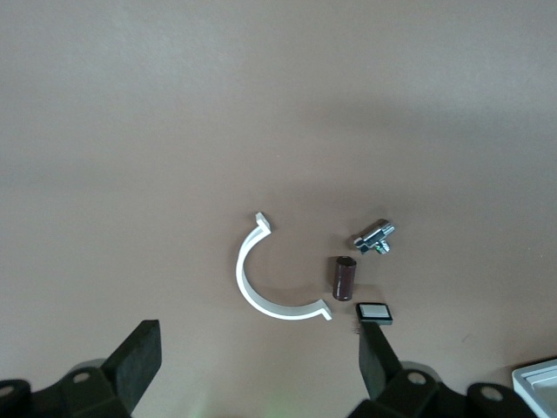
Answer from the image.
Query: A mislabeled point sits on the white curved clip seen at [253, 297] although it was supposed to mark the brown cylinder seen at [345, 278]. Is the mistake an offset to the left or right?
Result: Left.
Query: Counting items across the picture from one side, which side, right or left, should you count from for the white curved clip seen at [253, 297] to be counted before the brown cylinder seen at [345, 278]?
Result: Left.
